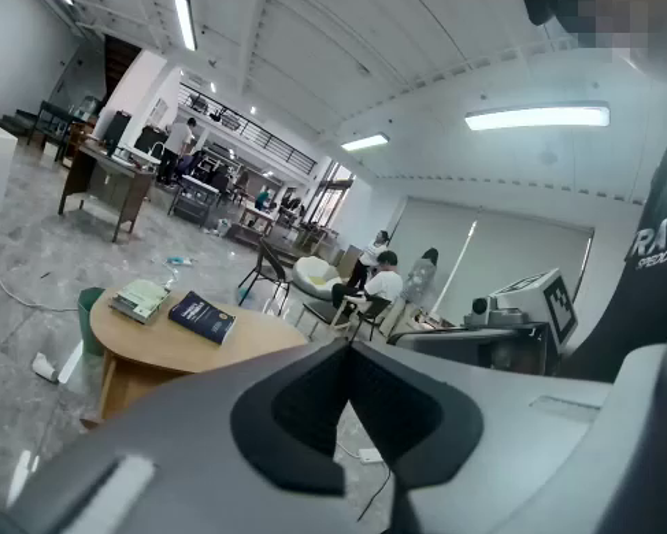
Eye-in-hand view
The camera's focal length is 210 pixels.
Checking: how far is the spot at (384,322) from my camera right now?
About 3.25 meters.
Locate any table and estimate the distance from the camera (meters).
(185,338), 0.72 meters
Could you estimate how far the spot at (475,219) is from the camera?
Roughly 3.00 meters.
